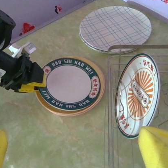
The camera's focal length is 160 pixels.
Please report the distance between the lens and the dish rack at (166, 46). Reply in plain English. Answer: Roughly 0.394 metres from the viewpoint.
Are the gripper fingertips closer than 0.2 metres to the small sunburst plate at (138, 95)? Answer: No
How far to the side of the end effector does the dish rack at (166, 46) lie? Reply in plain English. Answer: Just about 0.241 metres to the right.
